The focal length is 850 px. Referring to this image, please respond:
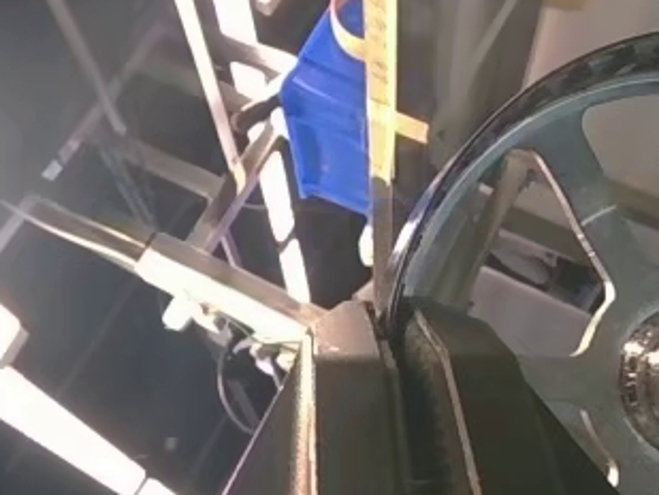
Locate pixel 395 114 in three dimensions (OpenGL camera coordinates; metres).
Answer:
(0.052, 0.106, -0.672)

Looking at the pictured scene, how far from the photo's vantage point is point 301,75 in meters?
0.773

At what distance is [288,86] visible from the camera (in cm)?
77.9

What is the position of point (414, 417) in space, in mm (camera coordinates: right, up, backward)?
(8, -16, -82)

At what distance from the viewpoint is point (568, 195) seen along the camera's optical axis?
115mm

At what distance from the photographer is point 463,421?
0.072 metres

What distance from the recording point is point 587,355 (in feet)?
0.370

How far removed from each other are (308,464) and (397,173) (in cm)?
69.1

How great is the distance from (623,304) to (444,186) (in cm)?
2.9

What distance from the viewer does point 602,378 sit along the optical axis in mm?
111

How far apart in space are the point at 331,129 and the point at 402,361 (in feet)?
2.332

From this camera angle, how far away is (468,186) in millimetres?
107

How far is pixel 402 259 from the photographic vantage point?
100mm

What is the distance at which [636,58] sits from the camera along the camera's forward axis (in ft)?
0.360

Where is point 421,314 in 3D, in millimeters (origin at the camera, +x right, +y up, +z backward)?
(10, -7, -90)
